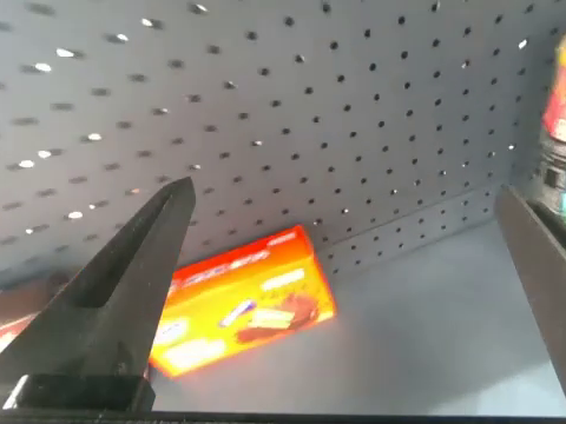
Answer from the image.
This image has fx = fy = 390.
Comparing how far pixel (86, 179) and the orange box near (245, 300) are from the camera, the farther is the orange box near (245, 300).
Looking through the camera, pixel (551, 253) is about 8.9 centimeters away.
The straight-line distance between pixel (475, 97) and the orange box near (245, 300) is 26.4 centimeters.
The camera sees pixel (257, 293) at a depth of 33.4 centimeters.
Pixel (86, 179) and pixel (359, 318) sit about 25.7 centimeters from each other.
